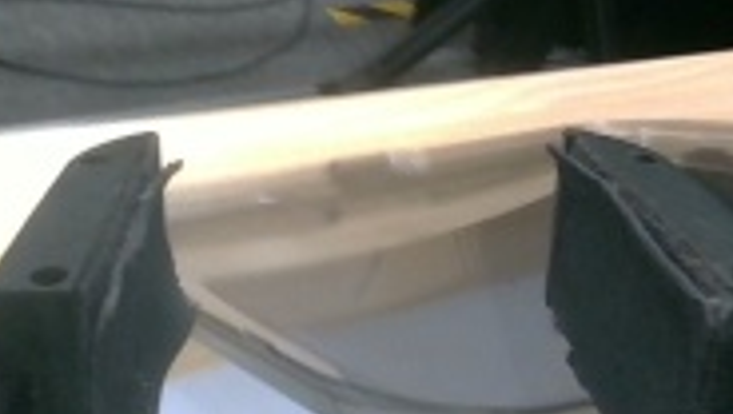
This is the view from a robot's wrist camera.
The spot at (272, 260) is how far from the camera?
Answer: 0.245 metres
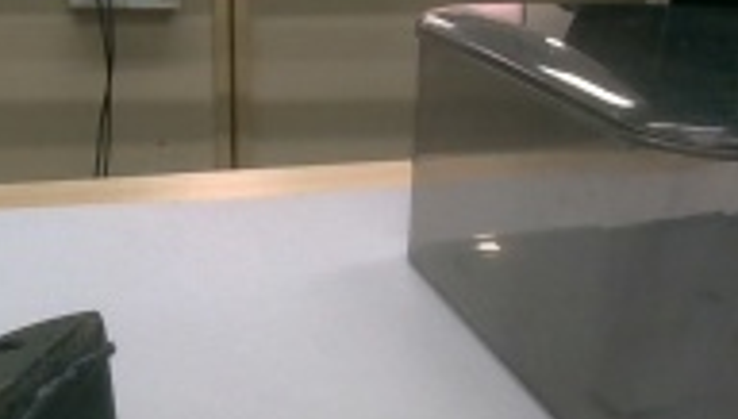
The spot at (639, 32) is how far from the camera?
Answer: 0.318 metres
